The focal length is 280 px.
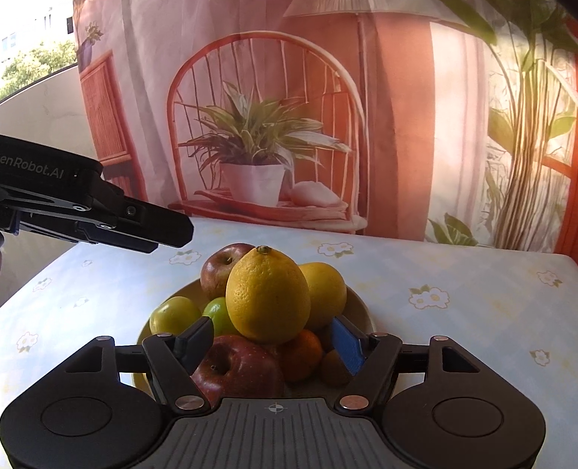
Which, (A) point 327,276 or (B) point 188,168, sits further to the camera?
(B) point 188,168

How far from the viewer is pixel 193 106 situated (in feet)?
1.587

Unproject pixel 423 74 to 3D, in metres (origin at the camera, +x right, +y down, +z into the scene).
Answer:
(0.201, -0.239, 0.328)

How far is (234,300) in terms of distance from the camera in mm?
159

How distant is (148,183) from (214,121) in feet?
0.874

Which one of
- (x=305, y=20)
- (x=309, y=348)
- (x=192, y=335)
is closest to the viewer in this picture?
(x=192, y=335)

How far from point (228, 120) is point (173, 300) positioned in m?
0.374

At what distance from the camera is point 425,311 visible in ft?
0.774

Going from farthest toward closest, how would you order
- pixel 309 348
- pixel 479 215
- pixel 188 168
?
1. pixel 188 168
2. pixel 479 215
3. pixel 309 348

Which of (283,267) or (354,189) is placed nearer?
(283,267)

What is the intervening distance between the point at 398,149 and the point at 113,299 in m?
0.461

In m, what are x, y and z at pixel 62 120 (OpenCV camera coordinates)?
(-0.771, -0.418, 0.665)

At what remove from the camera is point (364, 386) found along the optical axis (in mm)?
62

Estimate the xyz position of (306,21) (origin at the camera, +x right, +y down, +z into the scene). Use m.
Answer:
(0.032, -0.331, 0.337)

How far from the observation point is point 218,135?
500 millimetres

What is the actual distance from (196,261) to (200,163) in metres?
0.279

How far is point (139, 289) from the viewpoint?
0.304 metres

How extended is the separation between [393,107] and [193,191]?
17.78 inches

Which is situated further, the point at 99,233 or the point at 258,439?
the point at 99,233

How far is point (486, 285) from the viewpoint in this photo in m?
0.253

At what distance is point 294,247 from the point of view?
0.362 meters

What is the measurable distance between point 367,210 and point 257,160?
21.6cm

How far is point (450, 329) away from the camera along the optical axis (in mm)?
211
